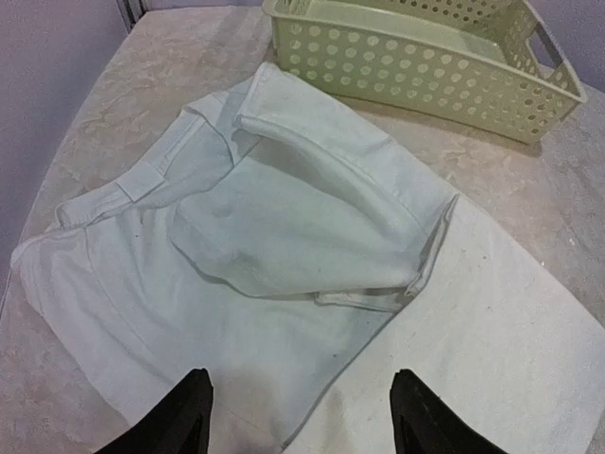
Operator: If the image is split into two equal columns numbered 0 and 1 from the right, which holds the basket near (455, 61), column 1 or column 0?
Robot: column 0
Operator: The basket near (455, 61) never gets reached by a sideways scan starting at the image centre if the scan goes which way, right or left?
Robot: left
